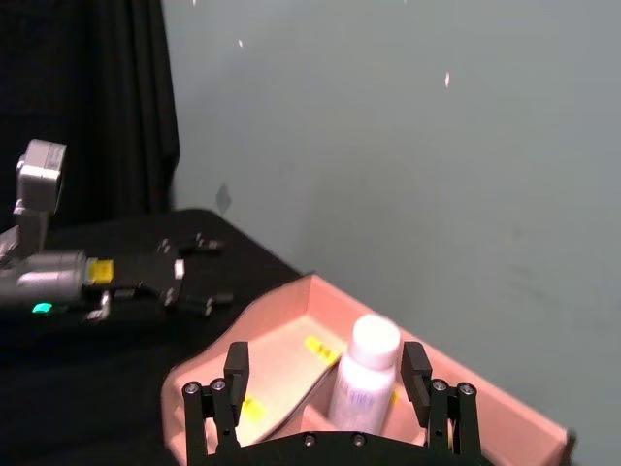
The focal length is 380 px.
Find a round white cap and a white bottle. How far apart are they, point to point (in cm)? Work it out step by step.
Round white cap: at (375, 339), depth ≈ 27.3 cm
White bottle: at (367, 373), depth ≈ 27.7 cm
Gap in the image plane ≈ 2.6 cm
Depth gap = 27.7 - 27.3 = 0.4 cm
Straight-line distance = √(gap in the image plane² + depth gap²) = √(2.6² + 0.4²) = 2.6 cm
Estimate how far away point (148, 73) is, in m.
0.909
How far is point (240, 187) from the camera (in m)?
0.822
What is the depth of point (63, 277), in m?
0.363
